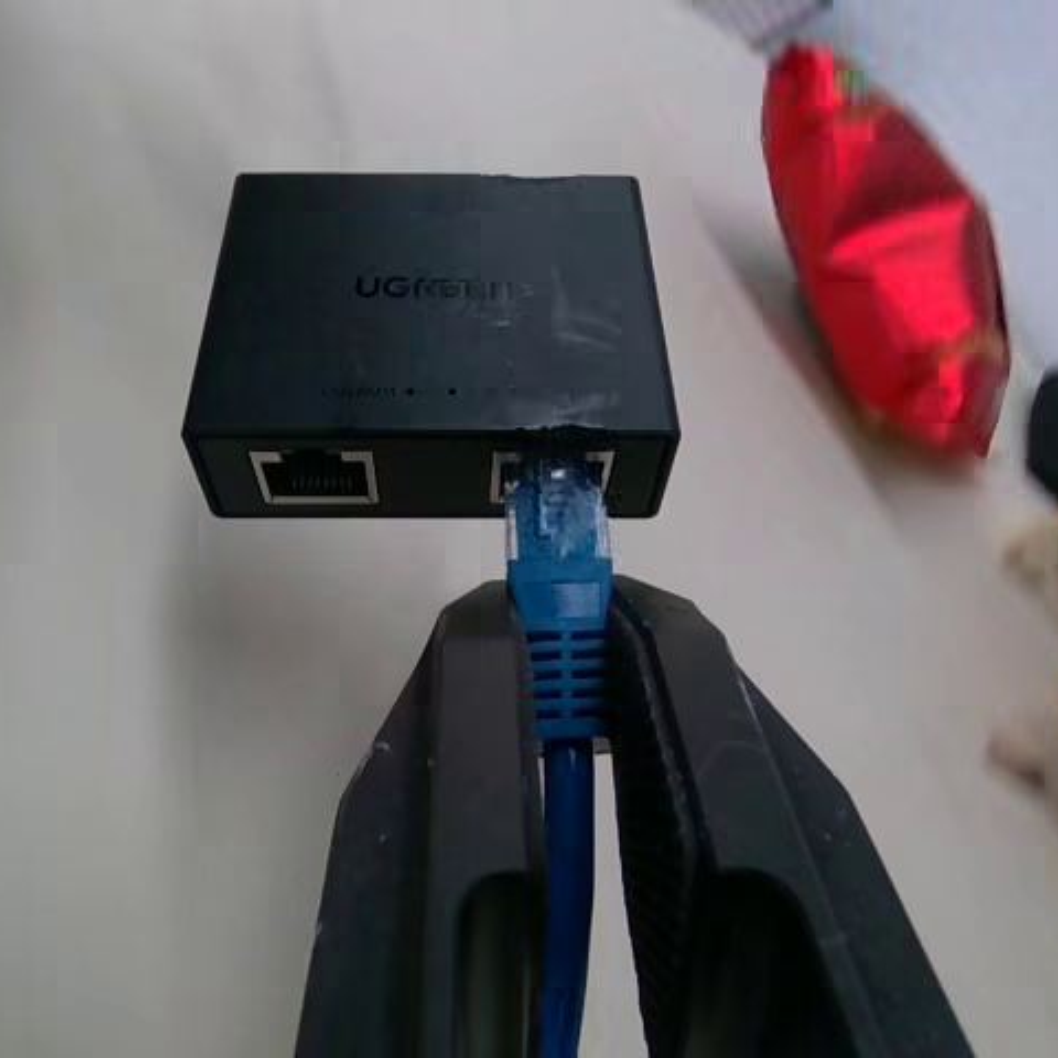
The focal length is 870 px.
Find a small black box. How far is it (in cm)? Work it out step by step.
Position in the image: (415, 331)
Opposite edges: (201, 346), (664, 346)
Size in the image = 664 - 201 = 463 px
True size ≈ 5.6 cm
Distance = focal length × true size / size in the image = 870 × 5.6 / 463 = 10.5 cm
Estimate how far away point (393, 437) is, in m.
0.10
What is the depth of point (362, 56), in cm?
32.2
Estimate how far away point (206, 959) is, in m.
0.13
